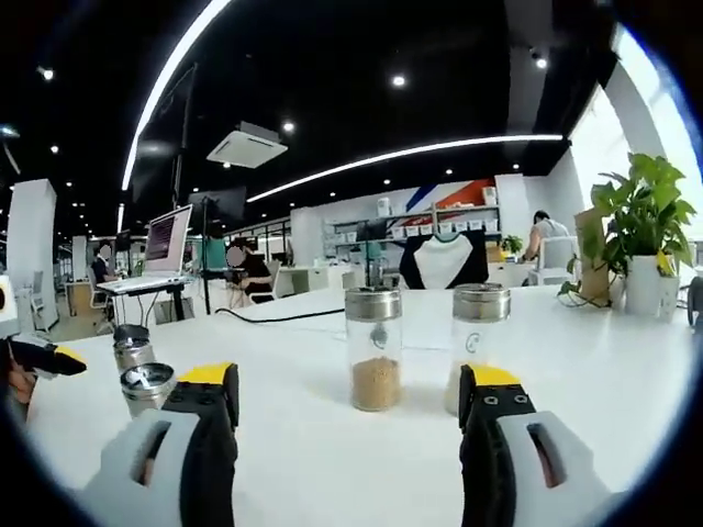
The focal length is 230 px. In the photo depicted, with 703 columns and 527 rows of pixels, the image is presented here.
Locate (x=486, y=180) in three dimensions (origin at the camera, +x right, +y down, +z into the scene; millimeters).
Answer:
(3028, -1846, 4275)

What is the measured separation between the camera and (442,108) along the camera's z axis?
254.3 cm

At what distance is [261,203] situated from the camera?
215.50 inches

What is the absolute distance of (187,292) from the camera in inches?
66.35

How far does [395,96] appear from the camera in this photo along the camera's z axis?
2.373 meters

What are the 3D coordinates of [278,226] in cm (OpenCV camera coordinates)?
(-179.1, -92.9, 560.6)

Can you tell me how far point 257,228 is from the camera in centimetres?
562.9

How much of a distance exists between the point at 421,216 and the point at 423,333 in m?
4.835

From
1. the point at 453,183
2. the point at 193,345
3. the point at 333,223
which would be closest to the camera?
the point at 193,345

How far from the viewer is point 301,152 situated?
378.1 cm

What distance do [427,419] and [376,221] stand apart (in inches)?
146.61

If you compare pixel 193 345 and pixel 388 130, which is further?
pixel 388 130

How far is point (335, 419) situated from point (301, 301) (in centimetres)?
67.8

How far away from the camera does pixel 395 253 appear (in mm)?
5177

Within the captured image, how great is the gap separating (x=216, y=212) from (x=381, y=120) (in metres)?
2.659

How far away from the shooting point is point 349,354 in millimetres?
213

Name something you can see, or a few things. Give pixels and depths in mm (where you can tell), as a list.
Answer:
- potted plant [648, 225]
- laptop [167, 242]: 621 mm

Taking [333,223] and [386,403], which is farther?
[333,223]
